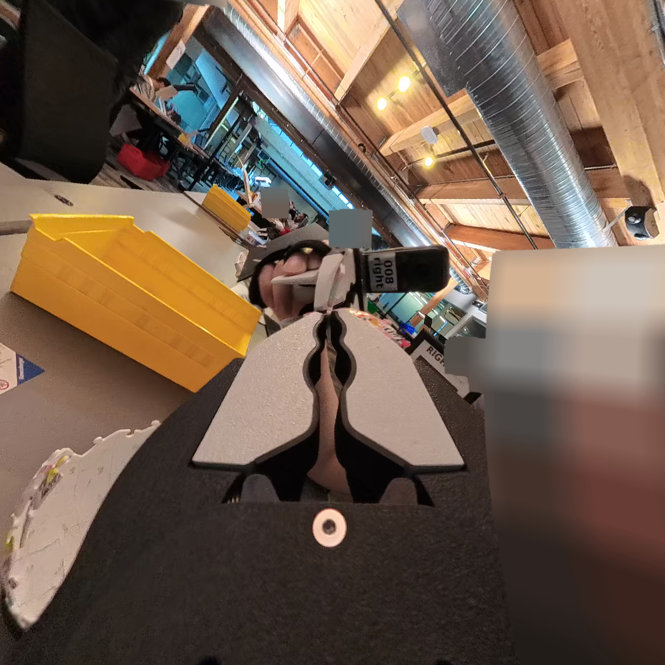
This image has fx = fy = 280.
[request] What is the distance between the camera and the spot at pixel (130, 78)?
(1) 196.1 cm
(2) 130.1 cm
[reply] 2
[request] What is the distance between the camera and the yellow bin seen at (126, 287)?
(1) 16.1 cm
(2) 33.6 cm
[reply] 2
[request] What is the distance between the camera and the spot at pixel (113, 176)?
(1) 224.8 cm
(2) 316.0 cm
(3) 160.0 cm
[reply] 2
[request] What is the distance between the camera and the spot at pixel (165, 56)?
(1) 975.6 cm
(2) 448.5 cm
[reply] 2
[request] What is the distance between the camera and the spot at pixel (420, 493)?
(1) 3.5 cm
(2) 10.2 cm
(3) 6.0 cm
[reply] 3
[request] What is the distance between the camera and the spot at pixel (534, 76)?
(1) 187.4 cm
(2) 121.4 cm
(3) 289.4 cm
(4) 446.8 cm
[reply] 1
